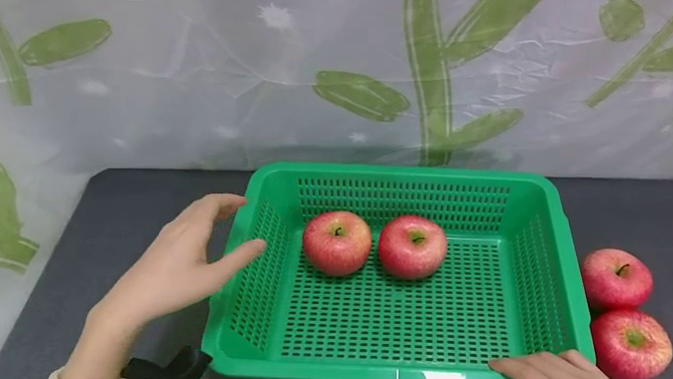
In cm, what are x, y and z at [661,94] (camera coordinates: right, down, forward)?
(36.8, -12.0, 51.4)

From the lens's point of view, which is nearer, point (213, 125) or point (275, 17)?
point (275, 17)

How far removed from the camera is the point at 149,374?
36.5 cm

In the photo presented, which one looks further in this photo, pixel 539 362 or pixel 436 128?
pixel 436 128

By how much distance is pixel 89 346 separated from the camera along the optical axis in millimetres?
340

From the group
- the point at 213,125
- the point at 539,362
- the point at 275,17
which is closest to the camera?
the point at 539,362

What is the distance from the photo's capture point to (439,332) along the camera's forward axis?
522mm

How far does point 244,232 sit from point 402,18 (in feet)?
0.931

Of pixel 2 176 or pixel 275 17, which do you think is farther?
pixel 2 176

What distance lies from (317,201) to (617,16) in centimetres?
37.8

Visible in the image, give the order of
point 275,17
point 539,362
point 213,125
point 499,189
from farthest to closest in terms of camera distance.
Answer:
point 213,125
point 499,189
point 275,17
point 539,362

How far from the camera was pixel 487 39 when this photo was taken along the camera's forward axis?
47.2cm

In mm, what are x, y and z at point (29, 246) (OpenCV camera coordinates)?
(-352, 75, 601)

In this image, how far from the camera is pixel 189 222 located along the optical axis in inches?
15.76

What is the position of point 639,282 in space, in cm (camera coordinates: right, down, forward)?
(32.3, 11.0, 47.6)

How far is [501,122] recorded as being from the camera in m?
0.569

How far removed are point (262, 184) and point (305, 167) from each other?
5.6 cm

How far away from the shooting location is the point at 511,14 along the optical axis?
0.446 m

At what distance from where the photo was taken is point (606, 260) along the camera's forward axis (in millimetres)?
501

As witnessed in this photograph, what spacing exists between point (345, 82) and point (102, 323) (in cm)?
32.3

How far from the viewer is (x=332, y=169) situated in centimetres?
58.1

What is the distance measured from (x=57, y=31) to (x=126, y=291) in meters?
0.282

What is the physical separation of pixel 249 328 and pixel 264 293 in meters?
0.052
